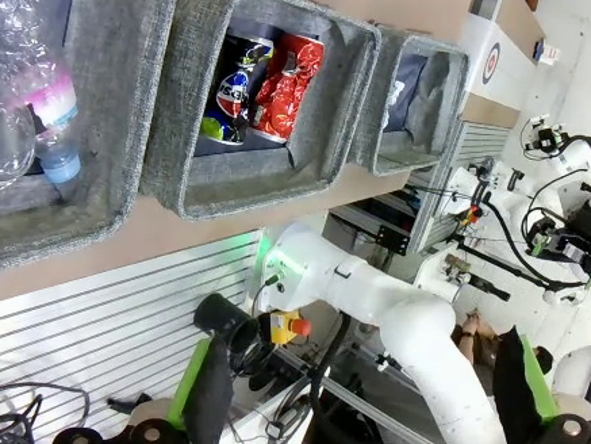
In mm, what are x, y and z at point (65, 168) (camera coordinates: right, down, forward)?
(-184, -42, 361)

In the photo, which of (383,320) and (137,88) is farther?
(383,320)

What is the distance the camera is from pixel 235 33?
1.585 feet

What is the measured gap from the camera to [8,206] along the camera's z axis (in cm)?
36.2

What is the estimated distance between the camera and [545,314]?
3172mm

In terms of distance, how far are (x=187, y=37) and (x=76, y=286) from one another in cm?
42.4

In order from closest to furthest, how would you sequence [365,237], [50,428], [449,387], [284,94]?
[284,94]
[50,428]
[449,387]
[365,237]

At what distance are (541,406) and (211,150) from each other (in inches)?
19.14

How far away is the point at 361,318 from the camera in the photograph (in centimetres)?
94.1

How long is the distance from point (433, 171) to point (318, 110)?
1379mm

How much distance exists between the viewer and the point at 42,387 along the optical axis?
2.185ft

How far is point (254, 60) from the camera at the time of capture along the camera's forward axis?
0.469 m

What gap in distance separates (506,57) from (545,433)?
226.4cm

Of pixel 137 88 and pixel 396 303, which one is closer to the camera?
pixel 137 88

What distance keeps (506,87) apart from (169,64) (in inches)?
87.03

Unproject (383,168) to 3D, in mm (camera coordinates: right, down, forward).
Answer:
(140, -85, 771)

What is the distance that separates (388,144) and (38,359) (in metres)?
0.701

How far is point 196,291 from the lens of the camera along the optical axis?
0.893 m

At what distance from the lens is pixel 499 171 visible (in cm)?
232.1

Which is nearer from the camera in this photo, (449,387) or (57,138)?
(57,138)

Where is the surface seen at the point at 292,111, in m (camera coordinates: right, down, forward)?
(-0.004, -0.128, 0.560)

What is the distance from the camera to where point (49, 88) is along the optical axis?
30.5 centimetres

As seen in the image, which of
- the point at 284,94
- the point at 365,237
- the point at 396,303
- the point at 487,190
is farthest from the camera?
the point at 365,237
